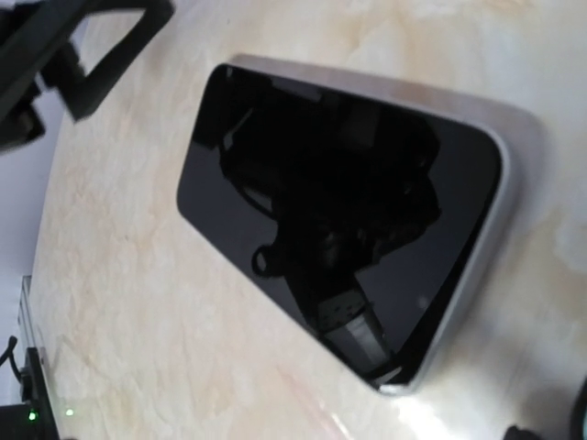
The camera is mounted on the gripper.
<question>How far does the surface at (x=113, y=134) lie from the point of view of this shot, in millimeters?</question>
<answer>320</answer>
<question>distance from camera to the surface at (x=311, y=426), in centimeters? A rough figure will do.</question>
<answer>15</answer>
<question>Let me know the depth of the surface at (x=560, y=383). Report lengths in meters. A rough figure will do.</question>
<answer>0.09</answer>
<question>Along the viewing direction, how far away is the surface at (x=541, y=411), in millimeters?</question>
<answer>91</answer>
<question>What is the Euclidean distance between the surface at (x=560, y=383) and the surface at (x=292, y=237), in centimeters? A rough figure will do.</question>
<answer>9</answer>
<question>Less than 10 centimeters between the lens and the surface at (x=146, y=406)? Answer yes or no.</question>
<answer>no</answer>
